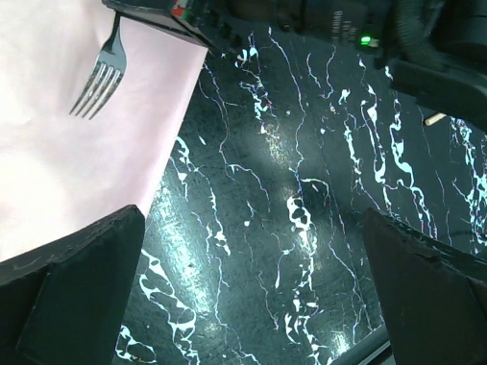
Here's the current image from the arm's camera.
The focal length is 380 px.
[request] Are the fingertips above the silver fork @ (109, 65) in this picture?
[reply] no
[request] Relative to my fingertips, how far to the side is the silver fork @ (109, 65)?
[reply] 12.6 centimetres to the left
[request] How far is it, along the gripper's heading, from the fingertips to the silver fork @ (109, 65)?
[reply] 18.6 centimetres
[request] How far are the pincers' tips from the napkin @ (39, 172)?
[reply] 22.8 centimetres
